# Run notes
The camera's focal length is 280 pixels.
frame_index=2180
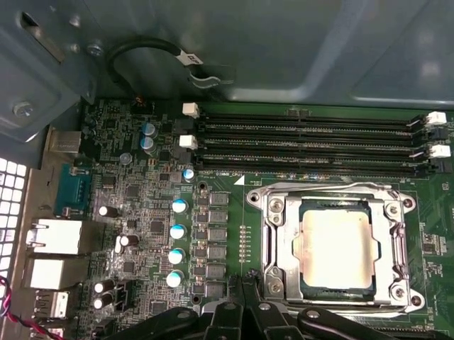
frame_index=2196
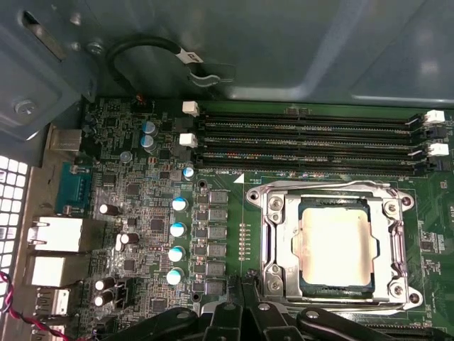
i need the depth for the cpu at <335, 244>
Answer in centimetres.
16.1 cm.
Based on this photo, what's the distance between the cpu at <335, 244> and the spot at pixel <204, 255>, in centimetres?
7.7 cm.
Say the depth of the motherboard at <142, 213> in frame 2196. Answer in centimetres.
17.4 cm.
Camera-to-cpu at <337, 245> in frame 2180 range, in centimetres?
16.0 cm.
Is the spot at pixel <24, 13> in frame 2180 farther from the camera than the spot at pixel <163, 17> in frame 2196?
No.
